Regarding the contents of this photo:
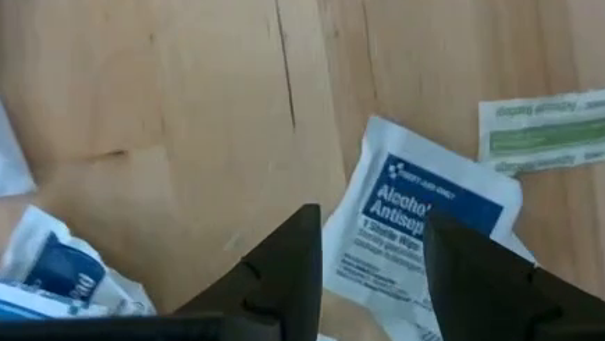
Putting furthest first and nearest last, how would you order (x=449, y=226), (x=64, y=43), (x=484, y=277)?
(x=64, y=43) → (x=449, y=226) → (x=484, y=277)

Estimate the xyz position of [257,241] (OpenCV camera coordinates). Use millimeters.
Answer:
(-12, 20, 131)

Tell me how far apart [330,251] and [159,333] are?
0.318 ft

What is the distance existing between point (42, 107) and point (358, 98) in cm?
8.3

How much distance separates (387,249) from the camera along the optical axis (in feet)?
0.436

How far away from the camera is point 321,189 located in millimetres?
129

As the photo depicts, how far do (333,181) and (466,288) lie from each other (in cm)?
5.6

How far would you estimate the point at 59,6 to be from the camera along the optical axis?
117mm

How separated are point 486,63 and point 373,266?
69 millimetres

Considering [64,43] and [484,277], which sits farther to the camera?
[64,43]

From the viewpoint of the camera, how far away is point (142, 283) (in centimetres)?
12.9

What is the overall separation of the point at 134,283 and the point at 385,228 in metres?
0.071

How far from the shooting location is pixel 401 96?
0.416 feet

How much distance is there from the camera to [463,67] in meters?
0.127

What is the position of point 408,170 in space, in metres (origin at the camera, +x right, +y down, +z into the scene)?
(0.031, 0.000, 0.129)

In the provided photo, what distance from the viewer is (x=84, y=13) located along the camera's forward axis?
0.117m

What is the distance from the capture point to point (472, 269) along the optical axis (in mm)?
76

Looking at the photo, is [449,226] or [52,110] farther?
[52,110]

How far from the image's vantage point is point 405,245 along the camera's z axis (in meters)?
0.133

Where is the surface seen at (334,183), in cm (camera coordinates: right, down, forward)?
(0.9, 0.3, 12.9)

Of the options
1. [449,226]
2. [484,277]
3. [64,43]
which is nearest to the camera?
[484,277]

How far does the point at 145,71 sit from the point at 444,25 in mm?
83
